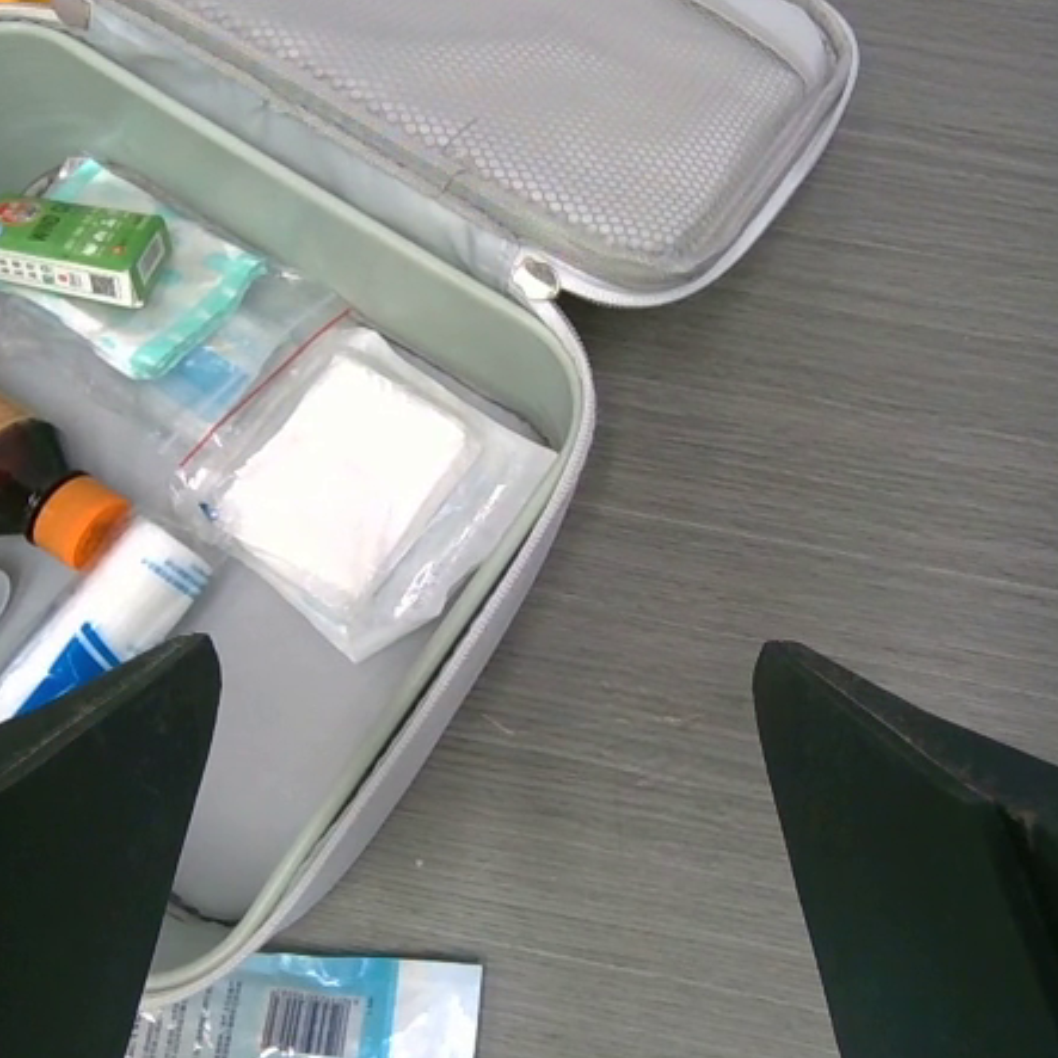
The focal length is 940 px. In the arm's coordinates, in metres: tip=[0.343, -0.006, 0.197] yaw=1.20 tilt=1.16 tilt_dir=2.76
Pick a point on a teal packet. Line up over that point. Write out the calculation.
Teal packet: at (299, 1032)
Where the gripper would land: (478, 746)
Gap right in the image ≈ -0.056 m
Gap up in the image ≈ -0.090 m
Image right, in the arm's axes = (cos(yaw), sin(yaw)) = (cos(1.20), sin(1.20)) = (0.362, 0.932)
Image up, in the arm's axes = (-sin(yaw), cos(yaw)) = (-0.932, 0.362)
Move = gap right × image right + gap up × image up = -0.056 × (0.362, 0.932) + (-0.090) × (-0.932, 0.362) = (0.064, -0.085) m
Target = tip + move = (0.343, -0.006) + (0.064, -0.085) = (0.407, -0.091) m
Distance to move = √(0.064² + (-0.085)²) = 0.106 m
Lined up before moving (within 0.02 m)? 0.106 ≥ 0.02, so no
